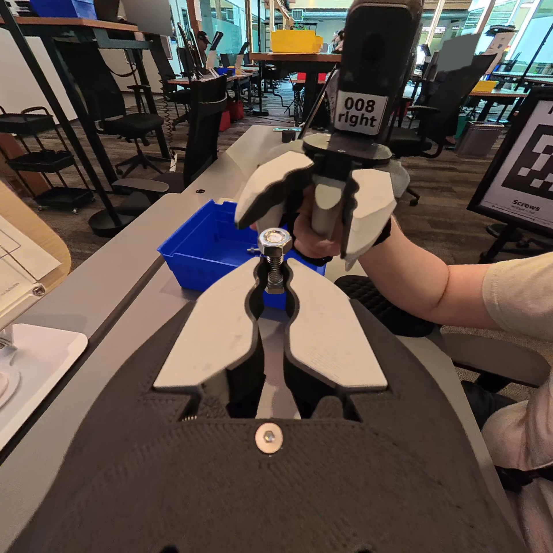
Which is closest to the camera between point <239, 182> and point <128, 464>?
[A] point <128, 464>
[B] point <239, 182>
A
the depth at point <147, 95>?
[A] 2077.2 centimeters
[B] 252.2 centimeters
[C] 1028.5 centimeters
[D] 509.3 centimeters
B
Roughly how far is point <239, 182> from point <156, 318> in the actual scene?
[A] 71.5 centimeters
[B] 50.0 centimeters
A
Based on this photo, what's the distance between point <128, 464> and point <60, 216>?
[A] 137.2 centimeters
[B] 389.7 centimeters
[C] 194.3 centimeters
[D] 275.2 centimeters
D
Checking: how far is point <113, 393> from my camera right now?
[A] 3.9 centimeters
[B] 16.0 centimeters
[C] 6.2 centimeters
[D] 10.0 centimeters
C
